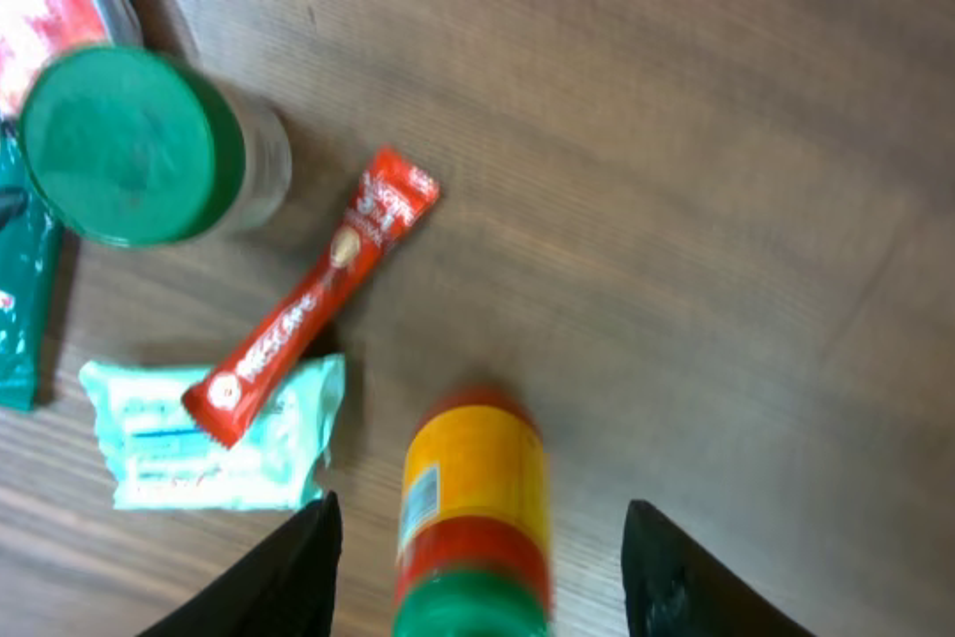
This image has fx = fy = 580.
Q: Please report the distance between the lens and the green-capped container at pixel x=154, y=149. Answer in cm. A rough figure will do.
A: Looks like 19 cm.
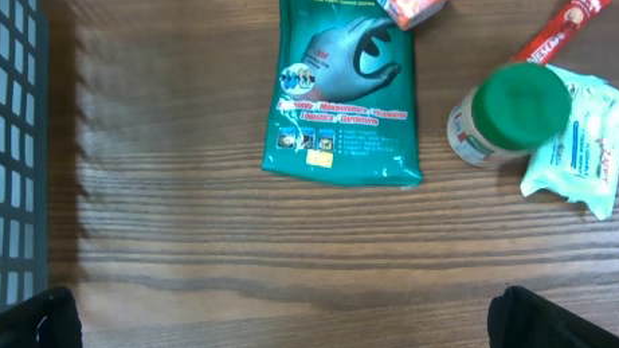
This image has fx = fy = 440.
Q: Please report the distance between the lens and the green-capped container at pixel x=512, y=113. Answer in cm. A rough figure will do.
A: Looks like 31 cm.
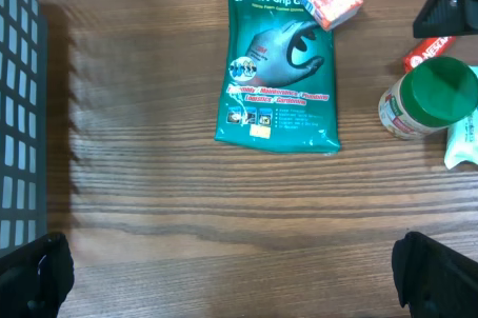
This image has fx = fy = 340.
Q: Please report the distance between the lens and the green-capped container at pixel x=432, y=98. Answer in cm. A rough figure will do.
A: Looks like 31 cm.
